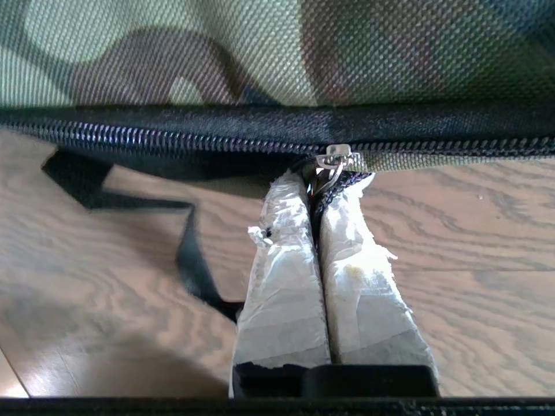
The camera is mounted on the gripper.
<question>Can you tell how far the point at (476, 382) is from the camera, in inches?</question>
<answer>10.8 in</answer>
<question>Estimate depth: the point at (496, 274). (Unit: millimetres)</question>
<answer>236 mm</answer>
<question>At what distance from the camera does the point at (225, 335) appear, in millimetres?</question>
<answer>353 mm</answer>
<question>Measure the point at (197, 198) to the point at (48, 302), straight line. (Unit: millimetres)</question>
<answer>279 mm</answer>
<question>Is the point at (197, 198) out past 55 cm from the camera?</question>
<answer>no</answer>
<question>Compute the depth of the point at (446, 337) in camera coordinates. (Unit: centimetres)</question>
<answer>26.8 cm</answer>
